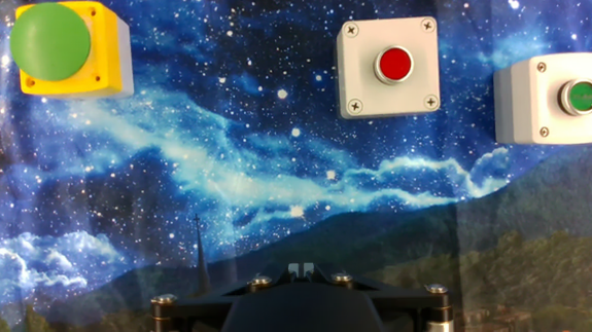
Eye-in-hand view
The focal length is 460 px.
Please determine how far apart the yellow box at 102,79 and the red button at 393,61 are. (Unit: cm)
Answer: Close to 23.3 cm.
